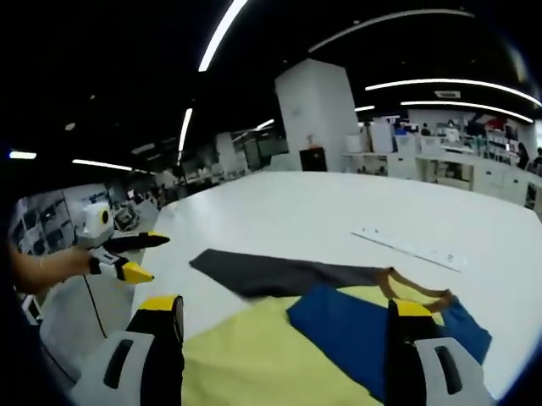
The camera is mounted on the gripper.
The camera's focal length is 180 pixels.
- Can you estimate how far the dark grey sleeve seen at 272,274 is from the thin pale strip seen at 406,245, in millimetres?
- 295 mm
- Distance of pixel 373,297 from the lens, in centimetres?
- 22.5 cm
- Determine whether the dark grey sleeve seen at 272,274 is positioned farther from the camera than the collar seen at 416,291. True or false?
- true
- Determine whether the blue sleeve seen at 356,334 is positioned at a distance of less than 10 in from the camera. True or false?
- true
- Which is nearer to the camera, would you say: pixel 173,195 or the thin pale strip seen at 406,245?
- the thin pale strip seen at 406,245
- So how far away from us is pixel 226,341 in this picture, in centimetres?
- 20.2 cm
